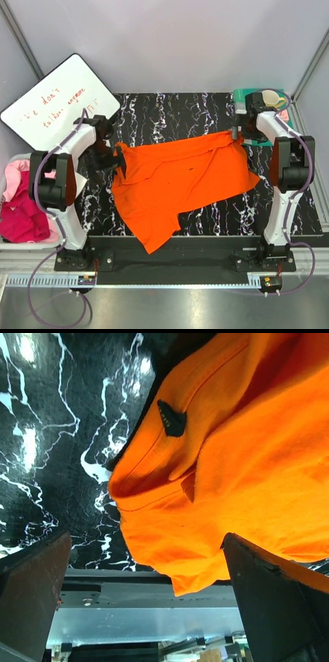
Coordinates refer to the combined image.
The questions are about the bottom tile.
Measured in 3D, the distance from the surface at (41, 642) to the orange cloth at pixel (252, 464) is 145 millimetres.
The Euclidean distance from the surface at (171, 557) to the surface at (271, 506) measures 111 millimetres.
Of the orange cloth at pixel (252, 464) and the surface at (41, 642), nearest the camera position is the surface at (41, 642).
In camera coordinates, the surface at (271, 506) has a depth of 231 millimetres.
